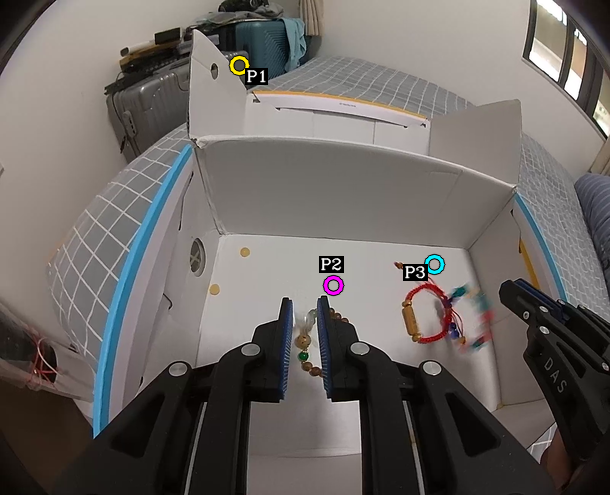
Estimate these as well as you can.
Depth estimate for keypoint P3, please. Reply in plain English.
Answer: Approximately 25.4 cm.
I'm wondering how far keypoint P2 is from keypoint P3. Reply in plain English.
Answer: It comes to 13.4 cm.
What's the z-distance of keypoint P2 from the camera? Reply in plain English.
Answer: Approximately 23.0 cm.
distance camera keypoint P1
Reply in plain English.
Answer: That's 58.0 cm.
